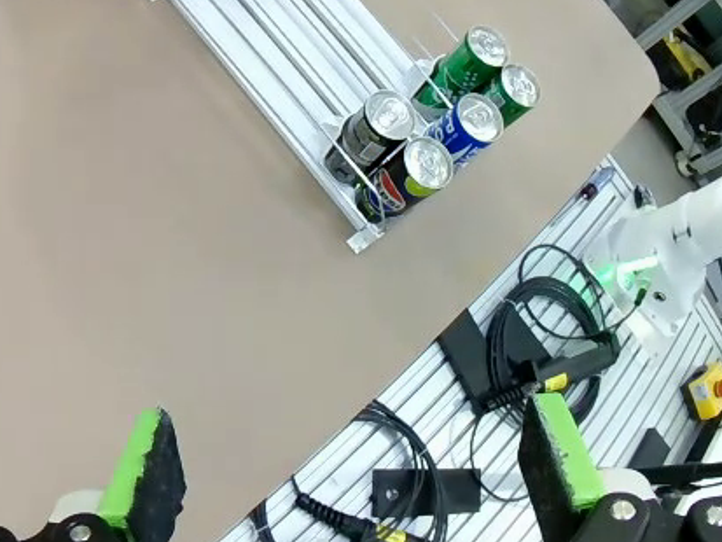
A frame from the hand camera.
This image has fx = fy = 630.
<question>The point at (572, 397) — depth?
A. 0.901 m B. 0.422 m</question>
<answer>A. 0.901 m</answer>
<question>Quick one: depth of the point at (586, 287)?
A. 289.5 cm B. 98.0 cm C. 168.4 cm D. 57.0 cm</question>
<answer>B. 98.0 cm</answer>
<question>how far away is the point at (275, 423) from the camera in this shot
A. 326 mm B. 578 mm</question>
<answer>B. 578 mm</answer>
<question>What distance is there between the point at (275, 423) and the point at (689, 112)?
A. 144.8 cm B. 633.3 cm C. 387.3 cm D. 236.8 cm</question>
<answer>D. 236.8 cm</answer>
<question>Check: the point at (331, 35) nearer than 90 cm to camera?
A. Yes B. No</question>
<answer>A. Yes</answer>
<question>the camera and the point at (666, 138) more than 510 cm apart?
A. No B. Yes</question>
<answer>A. No</answer>
